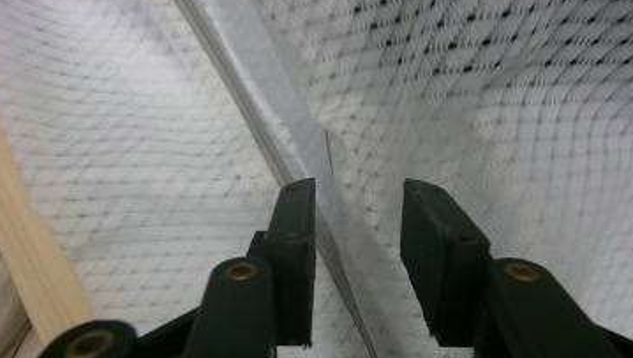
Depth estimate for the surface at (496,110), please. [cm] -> 13.7 centimeters
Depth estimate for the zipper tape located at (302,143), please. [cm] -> 14.5 centimeters
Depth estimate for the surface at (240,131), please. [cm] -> 15.3 centimeters
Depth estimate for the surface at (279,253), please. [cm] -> 7.5 centimeters
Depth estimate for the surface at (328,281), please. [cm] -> 13.7 centimeters
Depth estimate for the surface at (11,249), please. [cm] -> 16.1 centimeters
